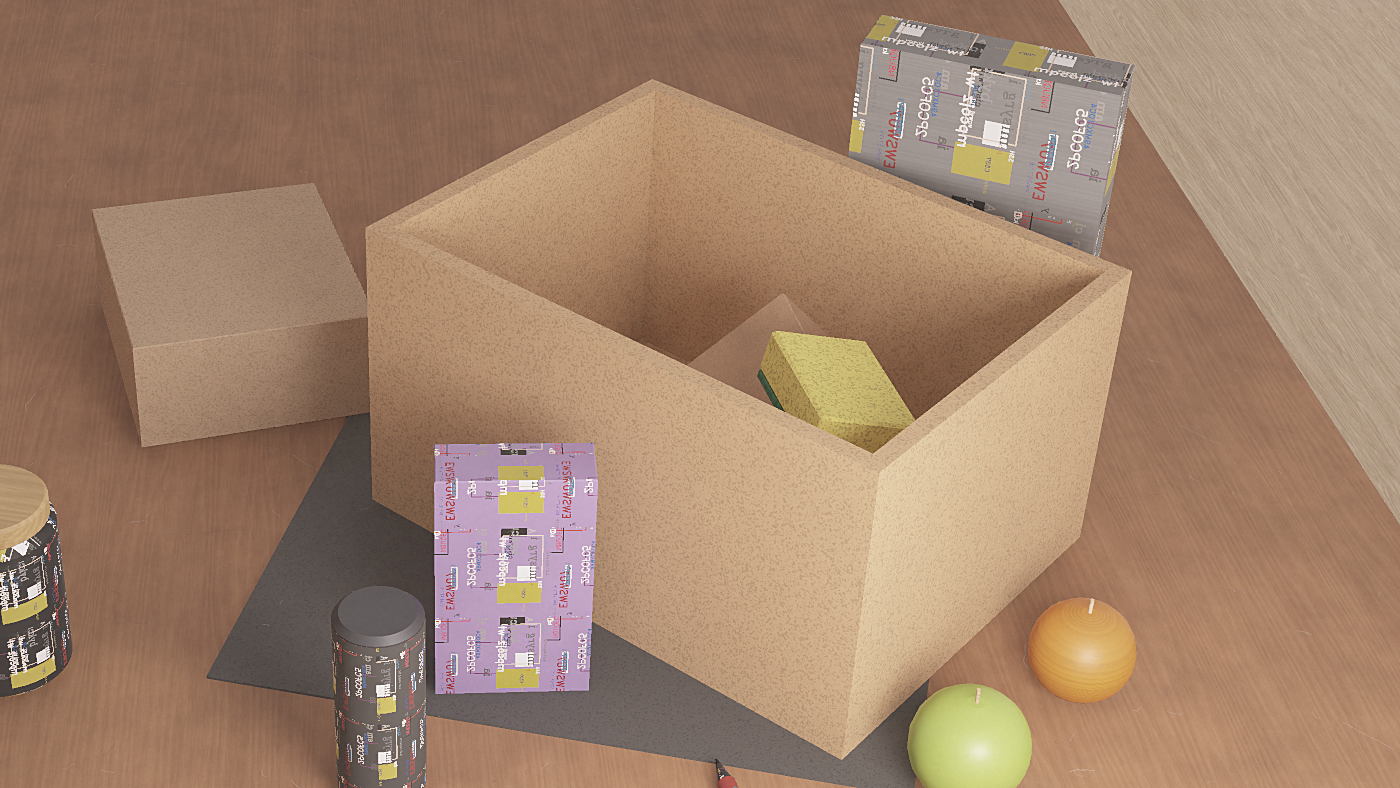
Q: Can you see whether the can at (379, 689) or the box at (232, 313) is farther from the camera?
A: The box.
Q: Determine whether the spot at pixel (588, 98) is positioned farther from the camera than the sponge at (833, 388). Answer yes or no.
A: Yes.
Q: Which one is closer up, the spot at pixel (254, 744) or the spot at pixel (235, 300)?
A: The spot at pixel (254, 744).
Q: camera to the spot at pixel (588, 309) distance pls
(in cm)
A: 169 cm.
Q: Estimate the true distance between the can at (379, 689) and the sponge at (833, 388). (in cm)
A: 34 cm.
